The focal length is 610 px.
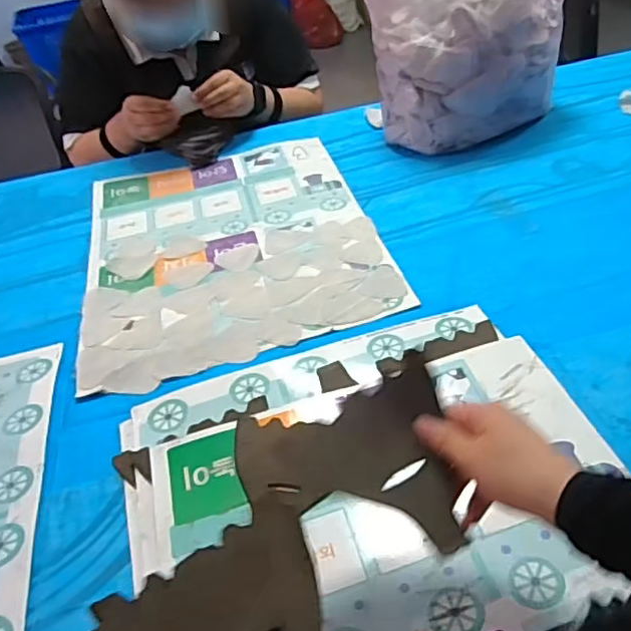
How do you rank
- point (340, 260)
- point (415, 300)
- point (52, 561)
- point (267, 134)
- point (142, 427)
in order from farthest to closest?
point (267, 134) → point (340, 260) → point (415, 300) → point (142, 427) → point (52, 561)

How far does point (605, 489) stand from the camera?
1.043ft

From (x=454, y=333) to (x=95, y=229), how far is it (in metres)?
0.58

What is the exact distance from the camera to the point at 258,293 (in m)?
0.76

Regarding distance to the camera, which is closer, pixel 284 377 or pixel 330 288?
pixel 284 377

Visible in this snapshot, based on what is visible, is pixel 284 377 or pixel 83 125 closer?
pixel 284 377

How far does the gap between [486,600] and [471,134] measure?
2.374 feet

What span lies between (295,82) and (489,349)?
2.685ft

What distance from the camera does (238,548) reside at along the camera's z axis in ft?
1.27

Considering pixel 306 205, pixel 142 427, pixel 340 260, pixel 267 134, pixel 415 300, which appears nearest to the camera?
pixel 142 427

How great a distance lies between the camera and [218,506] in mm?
524

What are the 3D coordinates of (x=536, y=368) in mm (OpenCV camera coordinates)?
(216, 52, 572)

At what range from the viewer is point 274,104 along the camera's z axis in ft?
3.84

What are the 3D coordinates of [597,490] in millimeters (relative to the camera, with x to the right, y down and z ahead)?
(158, 97, 320)

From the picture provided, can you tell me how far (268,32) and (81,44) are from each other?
0.33 m

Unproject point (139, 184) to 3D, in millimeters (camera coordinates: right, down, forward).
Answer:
(-278, -210, 1035)

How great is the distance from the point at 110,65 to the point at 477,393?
97.1 centimetres

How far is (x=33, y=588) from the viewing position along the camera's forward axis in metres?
0.50

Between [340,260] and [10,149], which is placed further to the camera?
[10,149]

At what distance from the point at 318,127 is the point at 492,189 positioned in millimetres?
388

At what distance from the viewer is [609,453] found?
0.49 meters

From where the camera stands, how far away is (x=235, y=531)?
39.3cm

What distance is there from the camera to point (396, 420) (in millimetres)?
424
